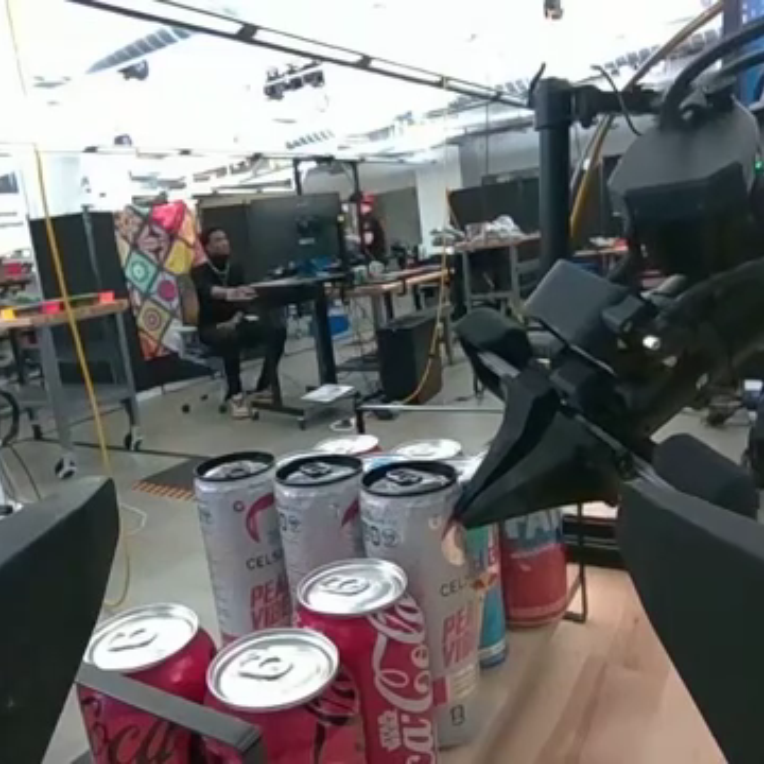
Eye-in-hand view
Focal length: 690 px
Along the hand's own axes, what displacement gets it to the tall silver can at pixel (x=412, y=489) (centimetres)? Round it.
right: 5 cm, down: 12 cm, forward: 23 cm
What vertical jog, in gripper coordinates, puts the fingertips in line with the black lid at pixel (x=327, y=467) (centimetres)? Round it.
down: 13 cm
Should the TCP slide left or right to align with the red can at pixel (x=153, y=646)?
left
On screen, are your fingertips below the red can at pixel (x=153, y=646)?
no
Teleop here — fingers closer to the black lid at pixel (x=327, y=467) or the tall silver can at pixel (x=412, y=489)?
the tall silver can
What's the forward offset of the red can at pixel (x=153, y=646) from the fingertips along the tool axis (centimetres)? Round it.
15 cm
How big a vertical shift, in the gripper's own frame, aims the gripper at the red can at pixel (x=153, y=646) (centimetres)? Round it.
down: 16 cm
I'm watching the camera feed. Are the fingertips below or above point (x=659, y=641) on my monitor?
above
